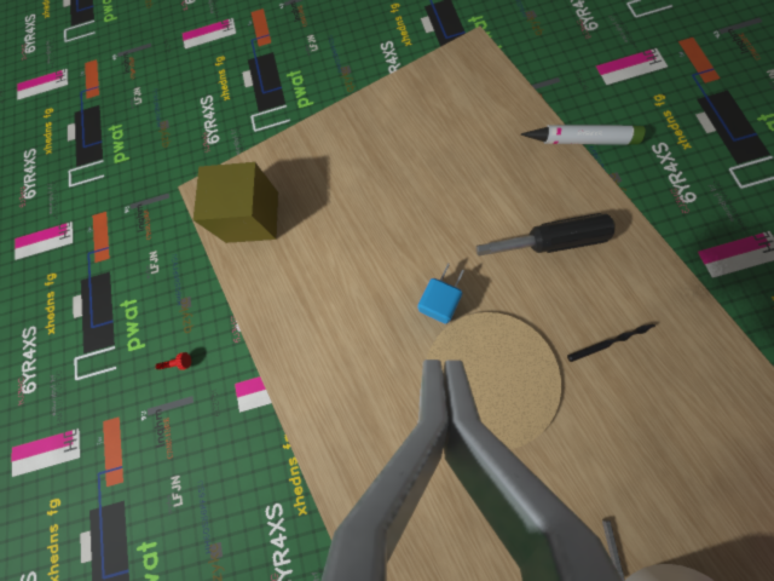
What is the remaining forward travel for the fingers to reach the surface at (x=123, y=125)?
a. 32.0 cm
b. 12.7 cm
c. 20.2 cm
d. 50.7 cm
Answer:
a
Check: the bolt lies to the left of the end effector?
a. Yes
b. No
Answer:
a
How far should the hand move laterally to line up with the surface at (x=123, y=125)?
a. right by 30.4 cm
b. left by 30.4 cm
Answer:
b
